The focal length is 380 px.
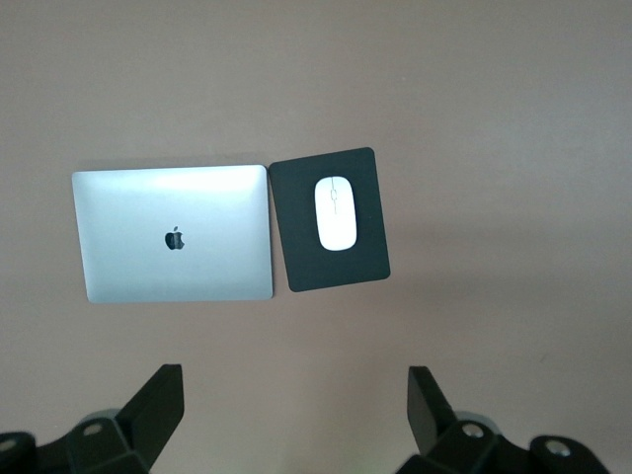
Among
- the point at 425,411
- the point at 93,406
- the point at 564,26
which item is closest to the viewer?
the point at 425,411

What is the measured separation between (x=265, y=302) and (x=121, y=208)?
0.883 ft

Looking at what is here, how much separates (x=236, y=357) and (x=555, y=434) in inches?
22.21

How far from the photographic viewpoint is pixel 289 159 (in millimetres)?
590

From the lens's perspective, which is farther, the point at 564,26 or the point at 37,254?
the point at 37,254

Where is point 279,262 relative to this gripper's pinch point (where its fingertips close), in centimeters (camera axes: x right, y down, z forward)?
(-5.2, -2.9, 45.0)

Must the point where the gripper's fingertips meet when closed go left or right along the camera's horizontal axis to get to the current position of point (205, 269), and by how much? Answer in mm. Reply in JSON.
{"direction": "left", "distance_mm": 170}

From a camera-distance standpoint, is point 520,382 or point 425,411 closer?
point 425,411

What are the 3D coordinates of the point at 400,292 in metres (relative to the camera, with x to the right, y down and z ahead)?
(0.132, 0.083, 0.620)

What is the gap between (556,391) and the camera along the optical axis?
0.64 metres

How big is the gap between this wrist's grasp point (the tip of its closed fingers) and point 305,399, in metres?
0.53

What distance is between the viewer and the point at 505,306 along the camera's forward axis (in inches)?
24.47

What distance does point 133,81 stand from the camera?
57.4 cm

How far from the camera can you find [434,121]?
1.897ft

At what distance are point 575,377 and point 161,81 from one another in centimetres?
82.2

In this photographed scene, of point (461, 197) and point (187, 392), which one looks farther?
point (187, 392)

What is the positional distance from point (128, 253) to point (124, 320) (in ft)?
0.38

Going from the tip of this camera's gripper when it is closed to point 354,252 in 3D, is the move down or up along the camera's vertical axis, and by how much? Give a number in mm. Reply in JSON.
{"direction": "up", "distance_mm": 45}

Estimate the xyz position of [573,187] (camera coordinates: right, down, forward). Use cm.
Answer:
(39.6, -8.4, 59.1)

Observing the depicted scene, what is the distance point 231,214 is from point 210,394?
313 millimetres

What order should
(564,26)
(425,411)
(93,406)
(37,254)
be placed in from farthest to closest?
(93,406) → (37,254) → (564,26) → (425,411)

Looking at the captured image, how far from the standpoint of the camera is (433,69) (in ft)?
1.86

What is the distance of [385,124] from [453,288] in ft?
0.93

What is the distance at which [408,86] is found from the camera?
57.1 centimetres

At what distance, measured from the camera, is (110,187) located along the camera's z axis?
1.942 ft

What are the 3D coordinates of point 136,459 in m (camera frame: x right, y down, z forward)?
(-0.041, 0.049, 0.086)

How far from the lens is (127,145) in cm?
58.9
